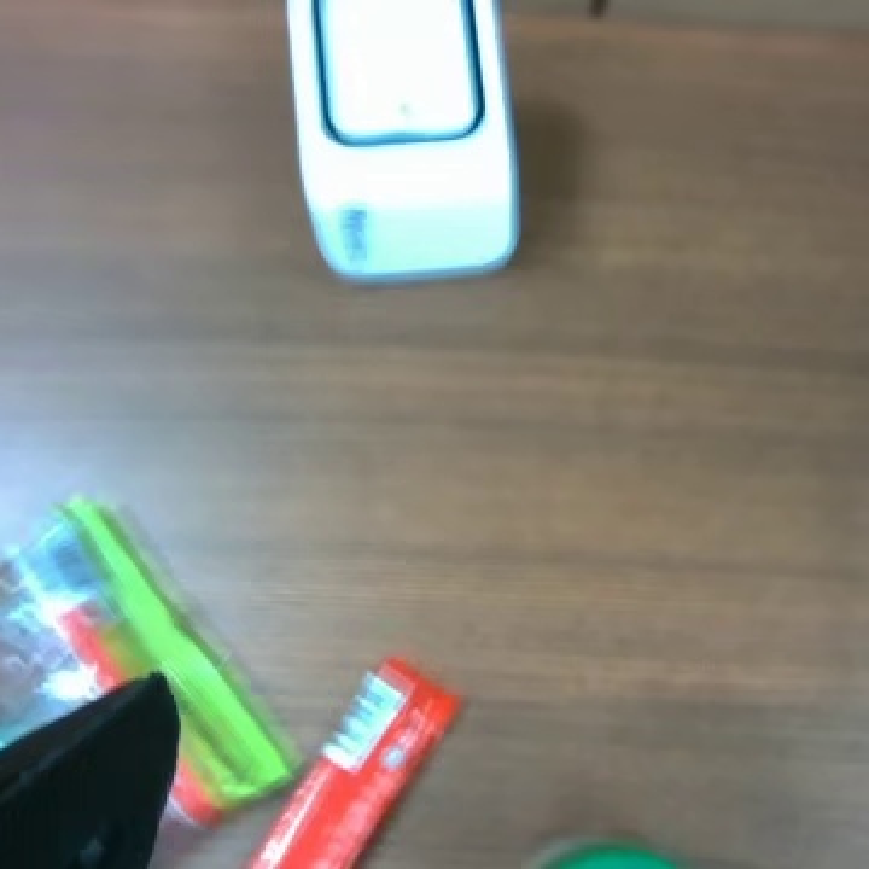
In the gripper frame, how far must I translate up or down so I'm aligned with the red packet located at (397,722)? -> 148 mm down.
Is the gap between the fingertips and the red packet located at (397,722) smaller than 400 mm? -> Yes.
